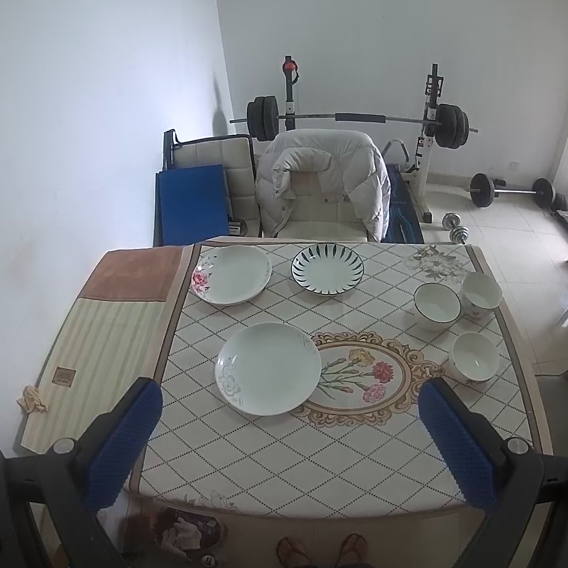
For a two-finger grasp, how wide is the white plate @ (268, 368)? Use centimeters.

21.2 cm

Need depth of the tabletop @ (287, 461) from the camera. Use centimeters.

49.0 cm

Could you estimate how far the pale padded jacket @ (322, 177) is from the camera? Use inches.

49.3 in

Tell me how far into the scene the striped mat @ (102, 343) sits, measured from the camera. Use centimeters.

68.1 cm

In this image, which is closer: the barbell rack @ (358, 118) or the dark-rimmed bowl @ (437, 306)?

the dark-rimmed bowl

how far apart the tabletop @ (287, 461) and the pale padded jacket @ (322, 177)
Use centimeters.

109.0 cm

